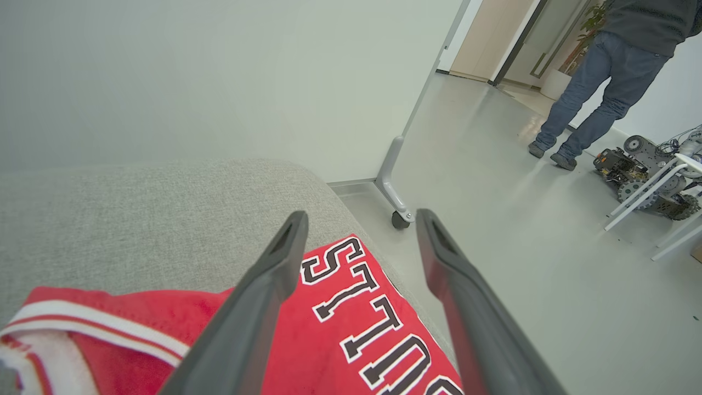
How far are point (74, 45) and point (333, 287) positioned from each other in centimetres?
50.9

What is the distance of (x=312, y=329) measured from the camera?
0.177 metres

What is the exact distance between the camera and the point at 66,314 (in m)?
0.115

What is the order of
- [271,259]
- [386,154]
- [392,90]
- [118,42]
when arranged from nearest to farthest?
[271,259] → [118,42] → [392,90] → [386,154]

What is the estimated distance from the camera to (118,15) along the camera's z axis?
371 millimetres

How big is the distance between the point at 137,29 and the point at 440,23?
23.98 inches

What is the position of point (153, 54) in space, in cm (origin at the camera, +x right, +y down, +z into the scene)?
(-31.7, -22.9, 42.3)

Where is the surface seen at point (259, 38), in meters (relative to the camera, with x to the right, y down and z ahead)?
(-0.165, -0.284, 0.483)

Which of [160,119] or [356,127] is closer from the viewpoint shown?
[160,119]

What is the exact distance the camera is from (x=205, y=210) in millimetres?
254

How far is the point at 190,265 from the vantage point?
0.203 meters

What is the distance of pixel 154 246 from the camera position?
0.206 metres

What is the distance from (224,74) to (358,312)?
49.1cm

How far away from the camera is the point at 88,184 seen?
0.772 ft

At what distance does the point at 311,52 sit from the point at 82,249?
500 mm

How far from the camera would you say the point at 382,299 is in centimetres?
21.9

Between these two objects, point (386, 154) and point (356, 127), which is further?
point (386, 154)

